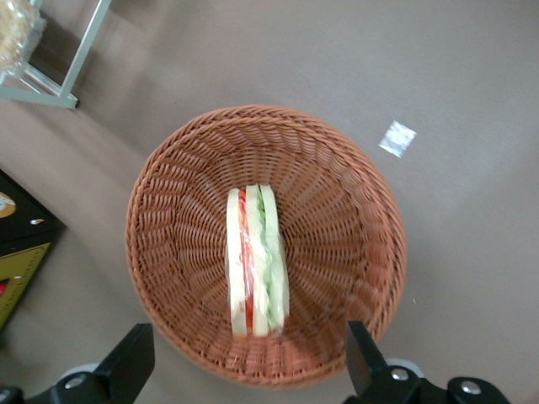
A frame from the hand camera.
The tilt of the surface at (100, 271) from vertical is 90°.
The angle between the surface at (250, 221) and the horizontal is 39°.
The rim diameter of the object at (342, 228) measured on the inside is 275 millimeters.
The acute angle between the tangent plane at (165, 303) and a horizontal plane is 58°.
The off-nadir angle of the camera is 15°.
